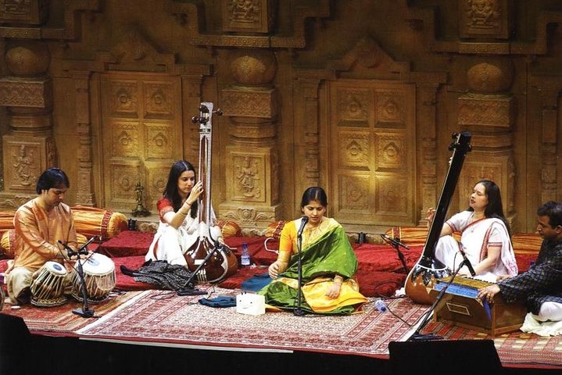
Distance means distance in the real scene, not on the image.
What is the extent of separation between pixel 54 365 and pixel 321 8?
4530 millimetres

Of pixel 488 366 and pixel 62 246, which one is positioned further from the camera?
pixel 62 246

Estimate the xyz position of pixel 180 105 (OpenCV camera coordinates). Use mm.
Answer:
(-980, -793, 15133)

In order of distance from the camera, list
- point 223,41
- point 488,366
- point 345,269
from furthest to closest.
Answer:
point 223,41, point 345,269, point 488,366

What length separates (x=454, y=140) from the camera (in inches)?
470

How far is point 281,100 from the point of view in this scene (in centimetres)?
1484

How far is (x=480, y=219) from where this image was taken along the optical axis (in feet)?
40.0

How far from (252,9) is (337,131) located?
55.3 inches

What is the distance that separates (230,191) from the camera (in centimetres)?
1493

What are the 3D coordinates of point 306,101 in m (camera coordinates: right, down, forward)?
(0.24, -0.81, 14.73)

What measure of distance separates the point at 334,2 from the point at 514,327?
4195mm

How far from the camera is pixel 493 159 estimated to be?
14047 mm

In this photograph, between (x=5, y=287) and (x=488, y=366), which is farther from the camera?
(x=5, y=287)

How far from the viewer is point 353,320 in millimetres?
11961

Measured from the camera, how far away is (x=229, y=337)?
1158cm

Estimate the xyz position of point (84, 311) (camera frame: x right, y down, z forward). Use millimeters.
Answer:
(-1540, 969, 12180)

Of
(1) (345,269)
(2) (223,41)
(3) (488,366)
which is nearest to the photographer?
(3) (488,366)

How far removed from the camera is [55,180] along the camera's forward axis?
12453mm

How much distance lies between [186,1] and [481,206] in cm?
419

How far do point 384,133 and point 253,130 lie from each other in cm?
124

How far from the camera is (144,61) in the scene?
15.2 metres

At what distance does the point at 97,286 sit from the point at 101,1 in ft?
12.5
